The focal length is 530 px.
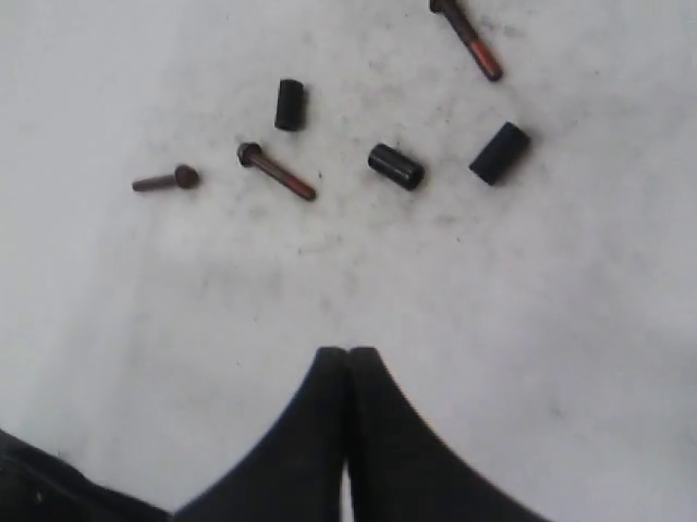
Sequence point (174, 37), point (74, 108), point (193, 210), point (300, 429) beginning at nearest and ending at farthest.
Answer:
1. point (300, 429)
2. point (193, 210)
3. point (174, 37)
4. point (74, 108)

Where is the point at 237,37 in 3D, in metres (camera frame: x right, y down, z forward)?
(-0.094, -0.168, 0.451)

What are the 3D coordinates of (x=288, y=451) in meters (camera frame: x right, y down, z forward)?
(-0.009, 0.030, 0.076)

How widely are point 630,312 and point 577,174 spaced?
79 mm

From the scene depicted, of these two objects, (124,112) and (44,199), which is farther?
(44,199)

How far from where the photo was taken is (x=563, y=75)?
1.022ft

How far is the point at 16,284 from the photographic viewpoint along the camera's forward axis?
22.08 inches

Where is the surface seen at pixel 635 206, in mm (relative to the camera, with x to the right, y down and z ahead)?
(149, -17, 281)

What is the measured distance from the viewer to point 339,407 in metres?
0.091

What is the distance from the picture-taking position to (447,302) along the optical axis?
324 millimetres

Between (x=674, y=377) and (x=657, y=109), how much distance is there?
138mm

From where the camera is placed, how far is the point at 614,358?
27.4 centimetres

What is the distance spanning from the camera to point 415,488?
67mm

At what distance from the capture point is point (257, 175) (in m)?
0.416

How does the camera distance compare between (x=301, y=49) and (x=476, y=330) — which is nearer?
(x=476, y=330)

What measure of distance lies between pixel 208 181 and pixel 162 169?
5.8 cm

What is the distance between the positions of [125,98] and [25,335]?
0.258 meters

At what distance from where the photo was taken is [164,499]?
16.34 inches

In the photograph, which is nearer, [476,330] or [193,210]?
[476,330]

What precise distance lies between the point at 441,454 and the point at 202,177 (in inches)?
15.87

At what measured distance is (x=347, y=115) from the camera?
38.3 cm

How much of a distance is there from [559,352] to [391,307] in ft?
0.336

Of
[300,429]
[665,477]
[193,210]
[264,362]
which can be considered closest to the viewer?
[300,429]
